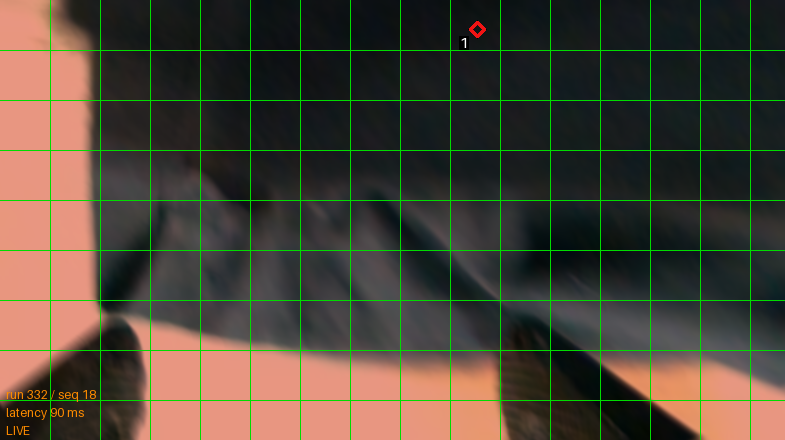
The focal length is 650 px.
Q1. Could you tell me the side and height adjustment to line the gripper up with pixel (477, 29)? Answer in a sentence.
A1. Along its own axes, the gripper should go toward pixel (477, 29) by 3 centimetres right and 3 centimetres up.

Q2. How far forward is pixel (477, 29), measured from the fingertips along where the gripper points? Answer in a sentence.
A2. The forward offset of pixel (477, 29) from the gripper's fingertips along the gripper's axis is 5 centimetres.

